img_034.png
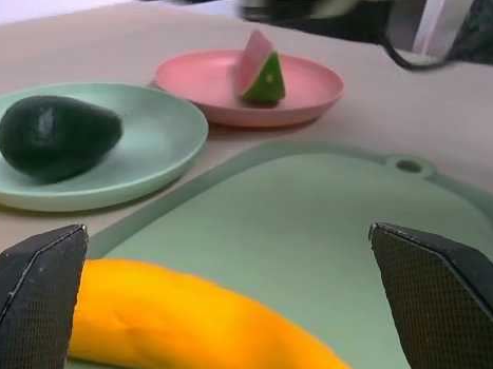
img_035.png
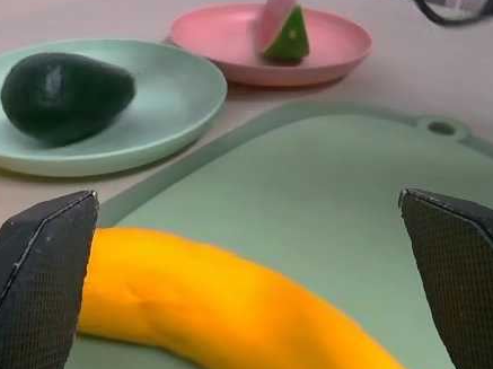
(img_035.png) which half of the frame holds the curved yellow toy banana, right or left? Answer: left
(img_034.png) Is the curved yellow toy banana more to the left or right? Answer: left
